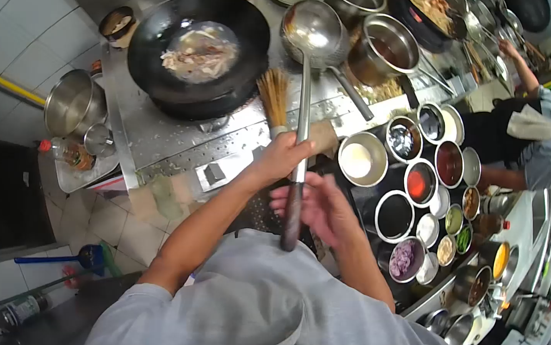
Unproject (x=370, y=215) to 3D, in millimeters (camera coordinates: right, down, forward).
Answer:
(325, 143, 746)

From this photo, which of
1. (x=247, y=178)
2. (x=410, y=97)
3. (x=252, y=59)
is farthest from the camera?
(x=410, y=97)

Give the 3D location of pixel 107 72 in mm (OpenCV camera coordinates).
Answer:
(-652, -400, 697)

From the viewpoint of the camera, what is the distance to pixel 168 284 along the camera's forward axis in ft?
1.001

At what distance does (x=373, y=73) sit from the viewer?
0.750 metres

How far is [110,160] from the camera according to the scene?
69.3cm

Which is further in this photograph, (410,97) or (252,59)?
(410,97)

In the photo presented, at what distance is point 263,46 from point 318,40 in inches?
7.35

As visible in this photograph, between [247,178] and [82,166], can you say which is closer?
[247,178]

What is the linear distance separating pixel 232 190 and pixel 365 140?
1.683 ft

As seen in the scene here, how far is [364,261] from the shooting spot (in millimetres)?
383

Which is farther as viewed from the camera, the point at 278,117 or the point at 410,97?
the point at 410,97

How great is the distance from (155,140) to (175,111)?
0.122m

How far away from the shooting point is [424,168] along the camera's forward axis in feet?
2.325

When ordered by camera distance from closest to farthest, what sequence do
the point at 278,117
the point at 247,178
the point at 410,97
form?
the point at 247,178 < the point at 278,117 < the point at 410,97

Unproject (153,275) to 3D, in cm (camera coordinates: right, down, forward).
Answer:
(-19.2, 16.9, 31.7)

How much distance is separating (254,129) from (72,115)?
0.803 metres

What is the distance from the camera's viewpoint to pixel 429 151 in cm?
70.1

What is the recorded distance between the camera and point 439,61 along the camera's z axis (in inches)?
34.05

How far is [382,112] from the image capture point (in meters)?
0.799

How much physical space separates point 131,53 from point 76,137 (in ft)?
1.185

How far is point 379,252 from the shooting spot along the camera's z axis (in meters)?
0.752

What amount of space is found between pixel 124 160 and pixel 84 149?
0.177 meters
